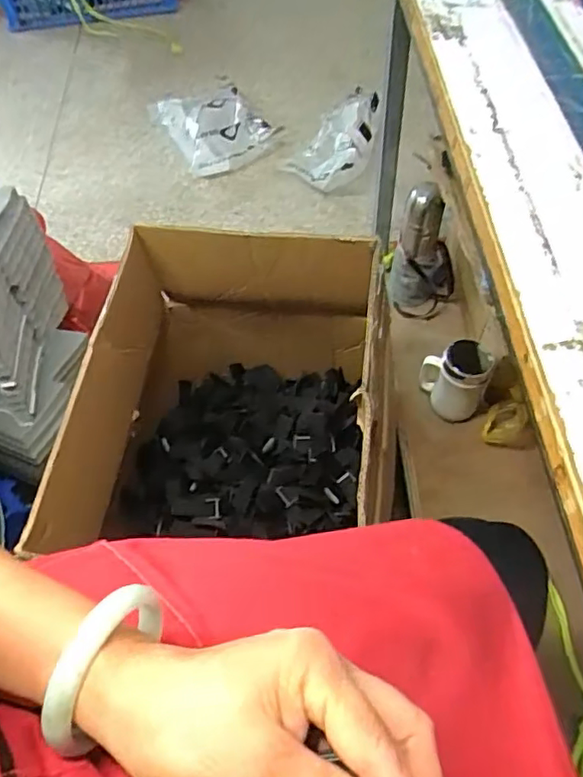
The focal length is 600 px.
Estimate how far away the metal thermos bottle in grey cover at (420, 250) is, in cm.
105.5
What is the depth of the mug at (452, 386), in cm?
99.1
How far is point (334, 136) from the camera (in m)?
1.559
